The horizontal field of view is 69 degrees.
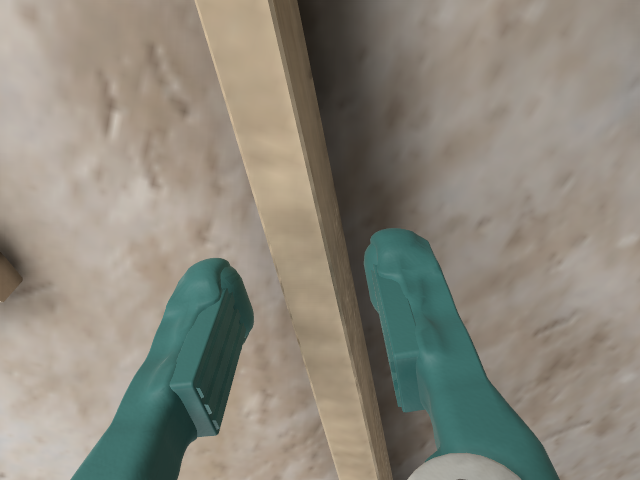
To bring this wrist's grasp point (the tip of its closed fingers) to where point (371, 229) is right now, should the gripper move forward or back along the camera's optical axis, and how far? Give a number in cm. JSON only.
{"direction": "forward", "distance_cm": 5.3}

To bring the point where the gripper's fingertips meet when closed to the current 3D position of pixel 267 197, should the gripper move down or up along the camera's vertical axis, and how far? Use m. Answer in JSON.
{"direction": "up", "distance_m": 0.021}

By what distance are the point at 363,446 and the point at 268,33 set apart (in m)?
0.13

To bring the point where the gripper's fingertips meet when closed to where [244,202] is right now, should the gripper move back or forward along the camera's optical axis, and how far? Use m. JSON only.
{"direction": "forward", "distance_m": 0.045}

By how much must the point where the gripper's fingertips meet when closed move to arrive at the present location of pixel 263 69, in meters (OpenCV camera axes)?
(-0.008, -0.046, -0.026)

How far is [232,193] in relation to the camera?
166 millimetres

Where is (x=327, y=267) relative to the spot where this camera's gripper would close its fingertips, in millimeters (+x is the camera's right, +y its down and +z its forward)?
(5, -4, -1)

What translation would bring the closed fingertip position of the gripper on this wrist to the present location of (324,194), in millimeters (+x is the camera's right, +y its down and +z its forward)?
(5, -24, 7)

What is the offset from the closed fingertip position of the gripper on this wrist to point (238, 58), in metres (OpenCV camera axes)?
(-0.013, -0.048, -0.027)

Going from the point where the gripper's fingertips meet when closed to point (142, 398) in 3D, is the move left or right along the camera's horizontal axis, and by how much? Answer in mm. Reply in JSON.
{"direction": "left", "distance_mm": 30}

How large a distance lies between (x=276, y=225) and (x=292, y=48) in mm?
42

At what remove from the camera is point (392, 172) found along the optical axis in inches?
6.46

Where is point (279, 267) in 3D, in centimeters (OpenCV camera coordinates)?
(-1.1, 0.7, 12.2)

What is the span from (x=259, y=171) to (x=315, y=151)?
0.02m

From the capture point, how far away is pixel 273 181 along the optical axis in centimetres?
11.0

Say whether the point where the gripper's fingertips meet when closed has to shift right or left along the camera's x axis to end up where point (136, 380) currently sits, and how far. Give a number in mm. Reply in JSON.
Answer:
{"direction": "left", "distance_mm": 33}

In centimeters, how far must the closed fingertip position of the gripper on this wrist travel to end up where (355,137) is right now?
5.9

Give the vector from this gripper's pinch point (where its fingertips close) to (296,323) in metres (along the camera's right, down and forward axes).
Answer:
(-0.003, 0.013, 0.010)

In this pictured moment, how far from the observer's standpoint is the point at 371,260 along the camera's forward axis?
110mm

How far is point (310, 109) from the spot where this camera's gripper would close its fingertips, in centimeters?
4.6
